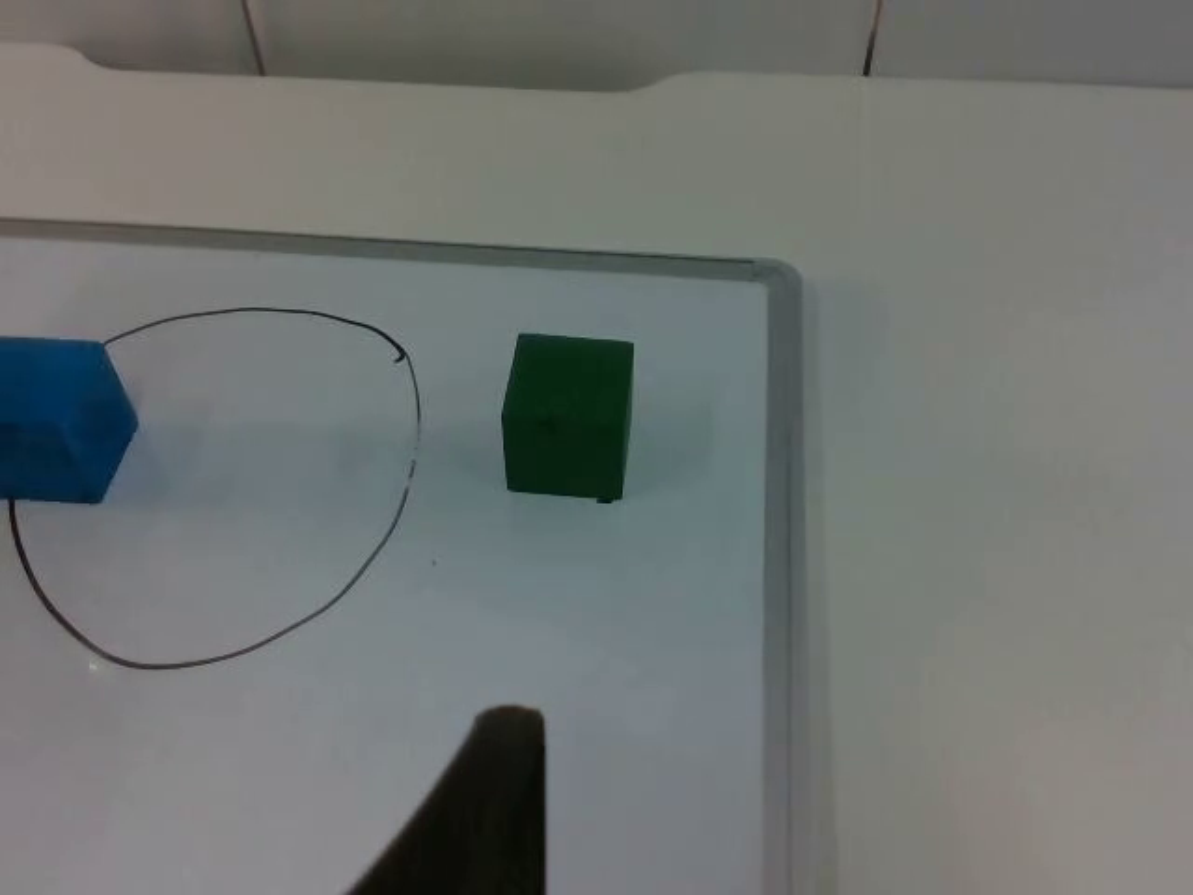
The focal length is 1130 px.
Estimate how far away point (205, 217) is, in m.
0.627
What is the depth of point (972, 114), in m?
0.690
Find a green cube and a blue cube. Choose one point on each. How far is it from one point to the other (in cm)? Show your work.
Green cube: pixel (569, 416), depth ≈ 44.9 cm
Blue cube: pixel (56, 420), depth ≈ 44.5 cm
Offset across the image ≈ 19.9 cm
Depth offset = 44.9 − 44.5 = 0.4 cm
Total distance = √(offset across the image² + depth offset²) = √(19.9² + 0.4²) = 19.9 cm
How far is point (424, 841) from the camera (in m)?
0.089
